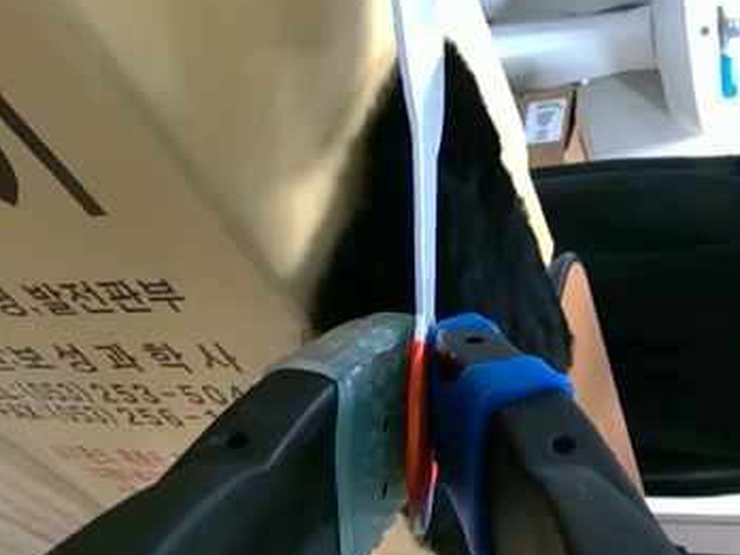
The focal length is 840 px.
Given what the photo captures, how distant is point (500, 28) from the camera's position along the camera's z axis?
2373mm

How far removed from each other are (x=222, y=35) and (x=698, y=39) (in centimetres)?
214.3

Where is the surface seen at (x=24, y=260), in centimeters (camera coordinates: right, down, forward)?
(-4.9, -0.2, 12.9)

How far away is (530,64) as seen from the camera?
2300mm

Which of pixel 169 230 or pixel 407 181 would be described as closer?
pixel 169 230

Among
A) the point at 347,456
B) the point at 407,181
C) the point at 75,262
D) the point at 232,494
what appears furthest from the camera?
the point at 407,181

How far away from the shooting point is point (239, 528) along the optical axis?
78 millimetres

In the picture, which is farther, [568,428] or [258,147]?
[258,147]

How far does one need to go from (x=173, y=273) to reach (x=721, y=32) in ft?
7.788

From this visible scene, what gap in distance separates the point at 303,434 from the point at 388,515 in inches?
1.22

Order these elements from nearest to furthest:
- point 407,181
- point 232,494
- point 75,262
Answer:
point 232,494 < point 75,262 < point 407,181

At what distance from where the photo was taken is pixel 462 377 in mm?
104

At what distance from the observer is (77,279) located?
12.9cm

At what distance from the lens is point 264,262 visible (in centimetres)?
11.7

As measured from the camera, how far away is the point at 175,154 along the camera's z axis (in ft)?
0.341

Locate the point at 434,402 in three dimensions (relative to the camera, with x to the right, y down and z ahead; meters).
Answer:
(0.009, 0.017, 0.115)

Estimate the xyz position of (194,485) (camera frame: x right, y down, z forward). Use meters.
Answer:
(-0.016, 0.019, 0.079)

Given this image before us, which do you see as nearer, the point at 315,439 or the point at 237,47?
the point at 315,439

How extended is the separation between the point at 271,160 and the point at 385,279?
0.107 feet

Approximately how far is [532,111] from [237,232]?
217.3 centimetres

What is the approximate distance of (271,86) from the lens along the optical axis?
119 millimetres

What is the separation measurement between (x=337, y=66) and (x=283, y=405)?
0.204ft

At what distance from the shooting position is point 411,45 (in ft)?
0.359
